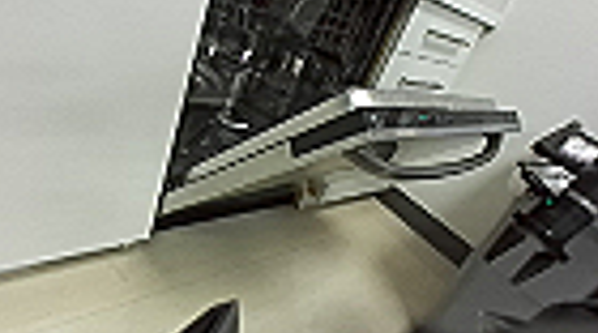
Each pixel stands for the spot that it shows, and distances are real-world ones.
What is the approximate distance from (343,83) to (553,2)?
2.572 feet

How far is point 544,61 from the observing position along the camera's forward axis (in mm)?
1323

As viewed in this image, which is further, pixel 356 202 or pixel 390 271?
pixel 356 202

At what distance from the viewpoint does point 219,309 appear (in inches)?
3.59

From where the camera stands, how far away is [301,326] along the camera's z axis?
105.6cm

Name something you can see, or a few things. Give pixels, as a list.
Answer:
- racks (284, 53)

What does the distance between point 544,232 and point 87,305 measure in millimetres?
925

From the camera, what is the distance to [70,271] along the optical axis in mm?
934

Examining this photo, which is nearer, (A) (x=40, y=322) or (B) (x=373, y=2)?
(A) (x=40, y=322)

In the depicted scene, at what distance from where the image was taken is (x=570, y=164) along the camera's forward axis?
76.1 cm

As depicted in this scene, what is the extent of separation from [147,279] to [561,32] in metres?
1.48

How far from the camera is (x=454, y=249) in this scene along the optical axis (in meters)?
1.62

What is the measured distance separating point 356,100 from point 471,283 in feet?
2.54

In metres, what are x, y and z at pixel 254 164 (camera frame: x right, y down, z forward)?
(-0.080, -0.004, 0.696)

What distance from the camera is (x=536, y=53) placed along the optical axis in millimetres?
1336

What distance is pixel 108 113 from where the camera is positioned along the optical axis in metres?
0.71

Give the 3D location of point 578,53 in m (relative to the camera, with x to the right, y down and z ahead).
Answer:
(0.907, -0.369, 1.257)

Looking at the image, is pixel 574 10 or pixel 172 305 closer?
pixel 172 305
